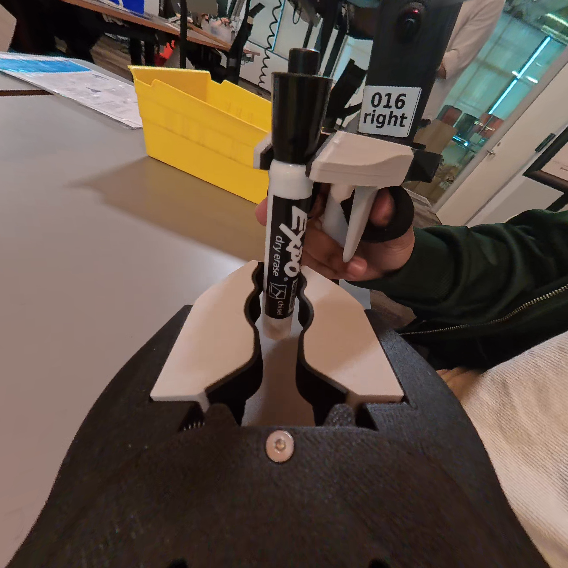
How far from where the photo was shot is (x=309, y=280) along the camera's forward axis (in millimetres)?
111

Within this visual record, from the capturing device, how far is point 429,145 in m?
3.58

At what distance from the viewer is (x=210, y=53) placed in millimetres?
3053

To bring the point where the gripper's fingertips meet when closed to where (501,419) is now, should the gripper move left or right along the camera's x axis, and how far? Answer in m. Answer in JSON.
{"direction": "right", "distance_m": 0.197}

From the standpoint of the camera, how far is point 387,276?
25.4cm

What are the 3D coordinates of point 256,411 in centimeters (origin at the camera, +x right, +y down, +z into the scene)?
(-2.0, 8.9, 16.7)

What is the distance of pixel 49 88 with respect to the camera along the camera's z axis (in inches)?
15.69

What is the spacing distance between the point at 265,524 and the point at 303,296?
0.234 ft

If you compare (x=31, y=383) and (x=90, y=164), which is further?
(x=90, y=164)

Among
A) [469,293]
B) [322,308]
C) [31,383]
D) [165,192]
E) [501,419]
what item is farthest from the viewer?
[165,192]

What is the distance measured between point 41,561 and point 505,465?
11.01 inches

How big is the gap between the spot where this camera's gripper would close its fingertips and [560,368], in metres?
0.25

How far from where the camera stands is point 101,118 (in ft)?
1.29

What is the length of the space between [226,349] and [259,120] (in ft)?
1.69

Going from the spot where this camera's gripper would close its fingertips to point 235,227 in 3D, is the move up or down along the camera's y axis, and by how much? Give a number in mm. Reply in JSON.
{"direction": "up", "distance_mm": 64}

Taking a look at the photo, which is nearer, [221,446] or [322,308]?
[221,446]

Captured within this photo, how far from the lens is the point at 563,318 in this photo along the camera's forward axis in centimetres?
22.9

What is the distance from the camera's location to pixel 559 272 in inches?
10.30

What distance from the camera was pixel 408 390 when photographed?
2.54 inches

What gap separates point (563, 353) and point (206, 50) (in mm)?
4392

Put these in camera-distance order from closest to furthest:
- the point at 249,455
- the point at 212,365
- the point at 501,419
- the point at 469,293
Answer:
1. the point at 249,455
2. the point at 212,365
3. the point at 501,419
4. the point at 469,293

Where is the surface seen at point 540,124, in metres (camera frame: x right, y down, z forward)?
(2.655, -1.658, 2.471)

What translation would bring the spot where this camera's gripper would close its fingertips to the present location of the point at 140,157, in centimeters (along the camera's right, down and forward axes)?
(-21.1, -17.8, 20.7)

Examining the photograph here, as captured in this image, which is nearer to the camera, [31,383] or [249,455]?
[249,455]

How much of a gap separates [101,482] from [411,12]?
0.806 feet

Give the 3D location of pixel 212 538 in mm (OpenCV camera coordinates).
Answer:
(-12, 42, 39)

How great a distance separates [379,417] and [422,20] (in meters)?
0.21
